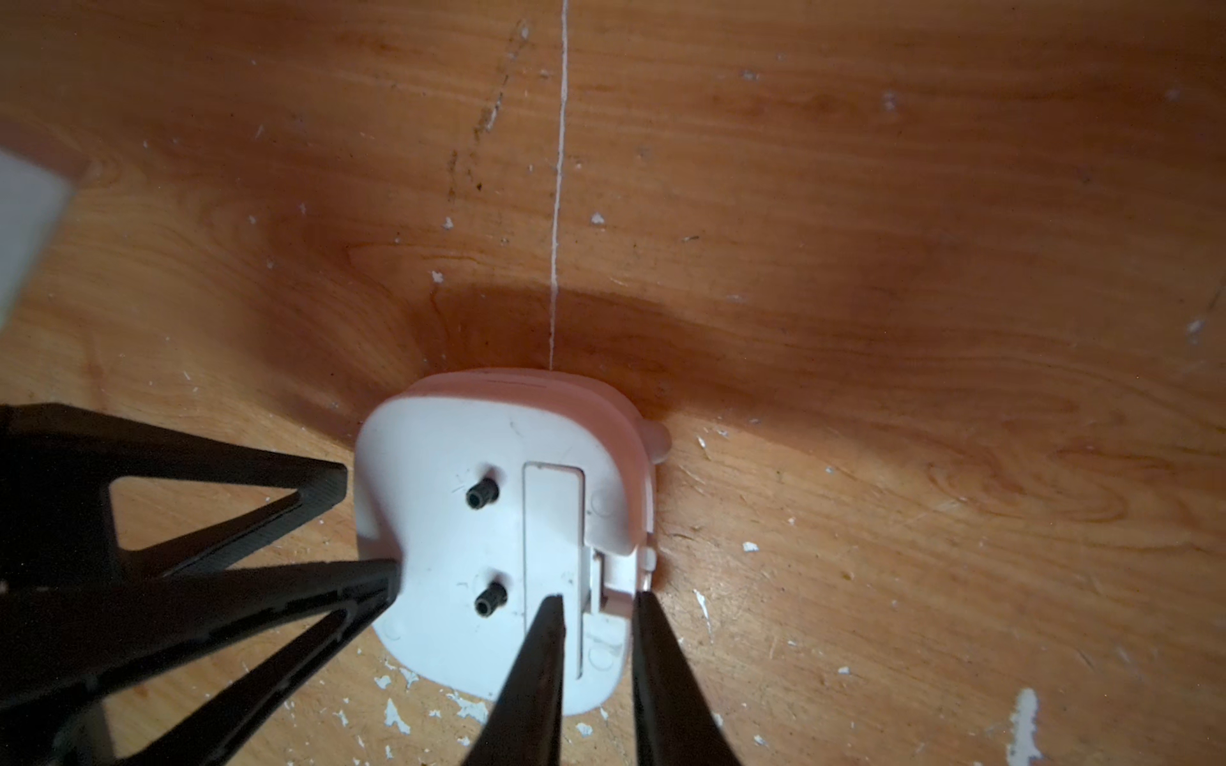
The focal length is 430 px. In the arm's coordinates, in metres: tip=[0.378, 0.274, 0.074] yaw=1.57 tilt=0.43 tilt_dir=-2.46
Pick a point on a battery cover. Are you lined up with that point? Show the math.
Battery cover: pixel (553, 531)
Where the gripper would land: (627, 560)
Gap right in the picture ~ -0.020 m
Gap up in the picture ~ 0.007 m
Picture right, in the arm's axes = (cos(yaw), sin(yaw)) = (cos(1.57), sin(1.57)) = (0.001, 1.000)
Picture up, in the arm's axes = (-sin(yaw), cos(yaw)) = (-1.000, 0.001)
Move = gap right * picture right + gap up * picture up = -0.020 * (0.001, 1.000) + 0.007 * (-1.000, 0.001) = (-0.007, -0.020) m
Target = tip + move = (0.378, 0.274) + (-0.007, -0.020) = (0.371, 0.254) m
Length of the move = sqrt((-0.007)**2 + (-0.020)**2) = 0.021 m
Lined up (within 0.02 m)? 0.021 >= 0.02, so no
